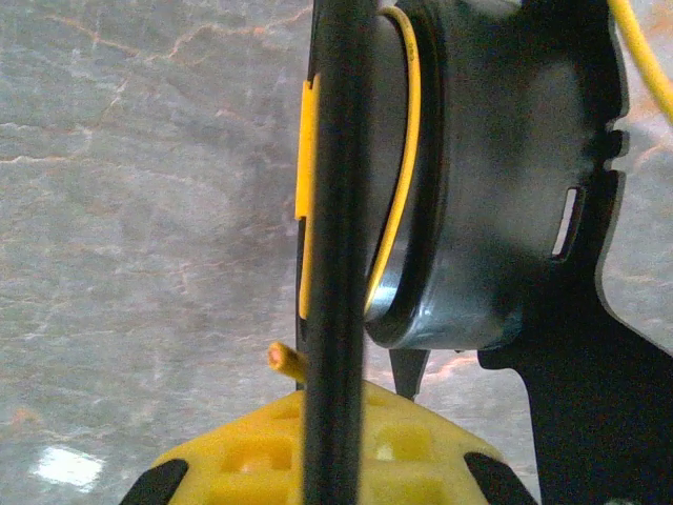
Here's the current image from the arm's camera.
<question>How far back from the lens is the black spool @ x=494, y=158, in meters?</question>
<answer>0.093 meters or so.</answer>
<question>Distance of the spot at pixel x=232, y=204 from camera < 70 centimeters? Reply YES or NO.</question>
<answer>YES</answer>
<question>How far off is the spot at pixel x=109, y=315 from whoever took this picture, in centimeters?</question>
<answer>Its depth is about 28.8 centimeters.</answer>
